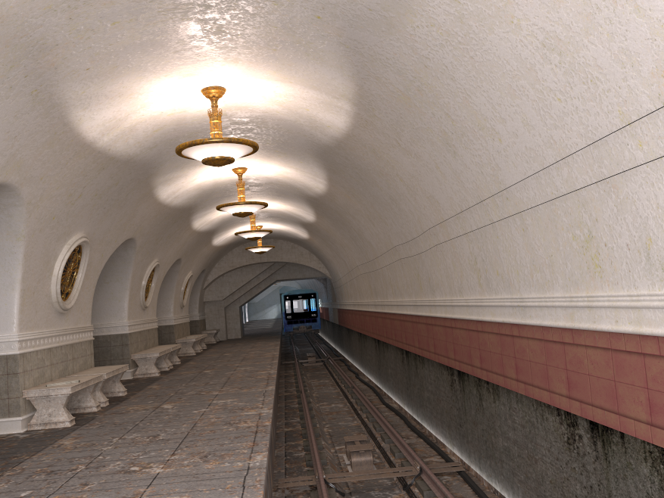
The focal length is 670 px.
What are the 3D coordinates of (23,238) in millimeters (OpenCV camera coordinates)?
(-3800, -126, 8218)

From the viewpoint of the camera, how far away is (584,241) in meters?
4.81

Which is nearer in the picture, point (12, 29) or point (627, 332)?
point (627, 332)

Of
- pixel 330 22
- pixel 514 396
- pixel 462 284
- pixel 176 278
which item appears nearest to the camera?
pixel 330 22

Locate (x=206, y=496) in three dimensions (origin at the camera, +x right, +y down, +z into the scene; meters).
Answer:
(-0.91, 1.78, 4.85)

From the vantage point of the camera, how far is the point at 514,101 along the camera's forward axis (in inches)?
193

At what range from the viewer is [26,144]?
6975 mm

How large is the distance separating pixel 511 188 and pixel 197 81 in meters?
3.98

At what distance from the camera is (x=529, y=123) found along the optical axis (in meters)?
4.91

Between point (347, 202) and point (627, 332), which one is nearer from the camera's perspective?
point (627, 332)

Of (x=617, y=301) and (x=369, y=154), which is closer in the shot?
(x=617, y=301)

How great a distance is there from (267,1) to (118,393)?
786 cm

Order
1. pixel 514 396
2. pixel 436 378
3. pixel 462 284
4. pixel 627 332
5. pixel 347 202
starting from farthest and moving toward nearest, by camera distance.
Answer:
1. pixel 347 202
2. pixel 436 378
3. pixel 462 284
4. pixel 514 396
5. pixel 627 332

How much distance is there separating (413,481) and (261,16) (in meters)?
5.74

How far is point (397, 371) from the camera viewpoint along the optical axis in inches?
565

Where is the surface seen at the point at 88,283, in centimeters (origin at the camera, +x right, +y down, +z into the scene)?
(-414, 59, 1137)

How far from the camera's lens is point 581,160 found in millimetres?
4484

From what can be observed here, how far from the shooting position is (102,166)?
915 centimetres

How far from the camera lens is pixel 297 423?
43.4 ft

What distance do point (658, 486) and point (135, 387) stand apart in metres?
9.99

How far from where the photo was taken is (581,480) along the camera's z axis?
18.1 feet

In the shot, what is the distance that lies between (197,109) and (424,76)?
398cm

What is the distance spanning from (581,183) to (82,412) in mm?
7850
